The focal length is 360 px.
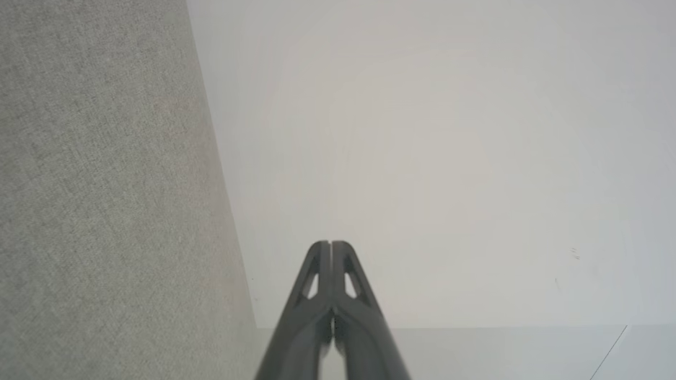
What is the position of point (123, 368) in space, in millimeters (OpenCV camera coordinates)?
(-128, 107, 206)

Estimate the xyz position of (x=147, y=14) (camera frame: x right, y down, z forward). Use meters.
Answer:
(-0.132, -0.122, 0.241)

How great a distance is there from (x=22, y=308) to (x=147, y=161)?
0.375ft

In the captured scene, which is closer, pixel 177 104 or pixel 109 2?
pixel 109 2

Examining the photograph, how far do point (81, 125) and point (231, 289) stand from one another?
10.27 inches

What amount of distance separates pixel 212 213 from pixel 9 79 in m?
0.21

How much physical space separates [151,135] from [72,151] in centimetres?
7.1

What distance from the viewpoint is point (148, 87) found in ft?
0.79

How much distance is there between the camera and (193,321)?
28.9cm

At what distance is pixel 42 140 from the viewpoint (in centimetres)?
15.5

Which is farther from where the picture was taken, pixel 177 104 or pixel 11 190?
pixel 177 104

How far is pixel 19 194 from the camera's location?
14.3cm

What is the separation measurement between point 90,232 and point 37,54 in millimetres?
88

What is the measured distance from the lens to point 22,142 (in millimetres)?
144

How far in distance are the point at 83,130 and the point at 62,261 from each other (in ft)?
0.22

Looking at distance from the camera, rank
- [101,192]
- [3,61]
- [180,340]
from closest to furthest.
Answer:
1. [3,61]
2. [101,192]
3. [180,340]

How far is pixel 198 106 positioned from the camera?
32.3 cm

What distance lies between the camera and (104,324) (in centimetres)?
19.1

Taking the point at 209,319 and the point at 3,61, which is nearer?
the point at 3,61

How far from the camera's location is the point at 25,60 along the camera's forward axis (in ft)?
0.48

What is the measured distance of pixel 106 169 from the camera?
0.19 metres

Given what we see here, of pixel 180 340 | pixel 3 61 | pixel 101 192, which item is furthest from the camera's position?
pixel 180 340

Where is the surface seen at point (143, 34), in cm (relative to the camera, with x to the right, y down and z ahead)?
(-13.2, -10.5, 23.6)
